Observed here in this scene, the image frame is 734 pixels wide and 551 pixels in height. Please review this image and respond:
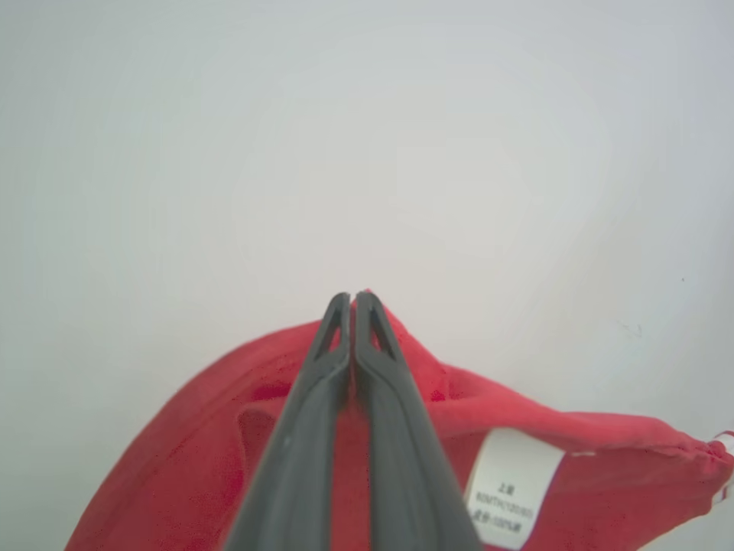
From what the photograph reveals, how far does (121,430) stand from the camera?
31.7 centimetres

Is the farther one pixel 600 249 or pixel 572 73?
pixel 600 249

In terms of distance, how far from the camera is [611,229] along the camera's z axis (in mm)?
495

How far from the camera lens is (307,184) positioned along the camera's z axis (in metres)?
0.31

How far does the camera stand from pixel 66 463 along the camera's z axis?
30.9cm

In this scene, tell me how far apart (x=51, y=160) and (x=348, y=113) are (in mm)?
246

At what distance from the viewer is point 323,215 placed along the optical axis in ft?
1.04

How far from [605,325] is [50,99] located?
0.68 meters

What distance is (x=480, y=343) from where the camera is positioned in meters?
0.41

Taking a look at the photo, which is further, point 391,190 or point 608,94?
point 608,94

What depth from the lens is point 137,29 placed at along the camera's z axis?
0.29 metres

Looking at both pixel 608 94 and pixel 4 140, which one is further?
pixel 608 94

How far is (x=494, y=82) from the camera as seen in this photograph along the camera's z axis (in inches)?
15.61

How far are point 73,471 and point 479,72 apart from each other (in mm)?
552

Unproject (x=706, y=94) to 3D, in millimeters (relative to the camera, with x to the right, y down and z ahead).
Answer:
(462, -245, 498)

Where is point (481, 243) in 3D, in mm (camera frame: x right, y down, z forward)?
(129, -36, 431)

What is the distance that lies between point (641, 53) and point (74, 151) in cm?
61.7
